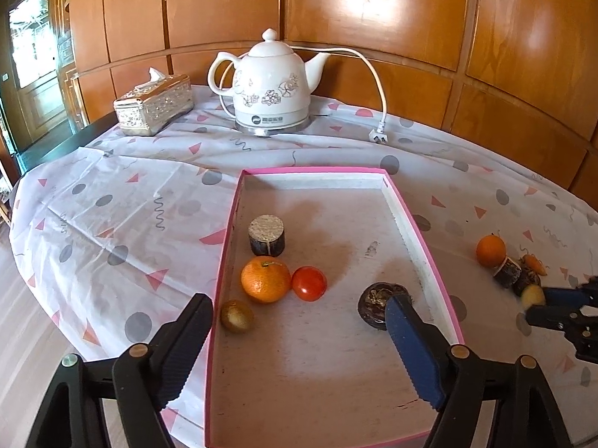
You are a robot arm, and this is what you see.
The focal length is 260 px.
Sweeping your gaze down the frame from its upper edge, which would you notice first, the small red fruit located at (308, 282) or the white teapot? -> the white teapot
In standard image coordinates, is the x value of the patterned cloth located at (120, 225) greater than half the image width? -> no
If a grasp were aimed at the exact centre of this view, on which side of the patterned cloth located at (120, 225) would the gripper close, right or left? -> right
